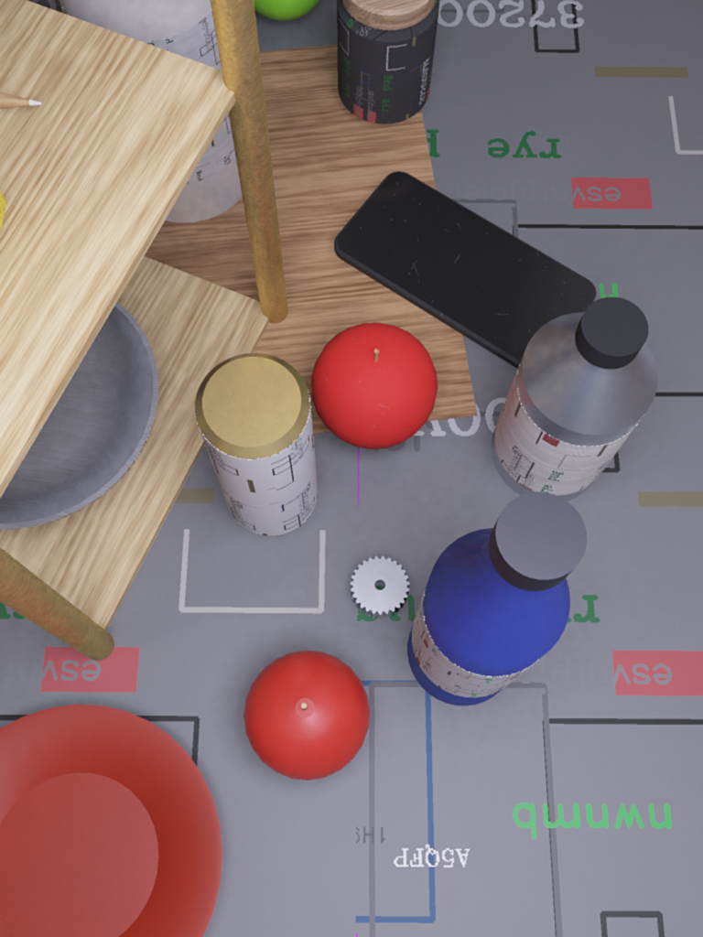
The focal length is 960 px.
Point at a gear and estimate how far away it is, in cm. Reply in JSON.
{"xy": [383, 577], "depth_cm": 53.3}
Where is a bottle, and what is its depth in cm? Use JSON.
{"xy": [575, 399], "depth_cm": 45.3}
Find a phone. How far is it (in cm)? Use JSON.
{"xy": [459, 266], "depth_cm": 60.7}
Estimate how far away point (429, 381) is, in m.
0.532
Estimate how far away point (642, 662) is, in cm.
53.2
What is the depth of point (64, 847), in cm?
49.3
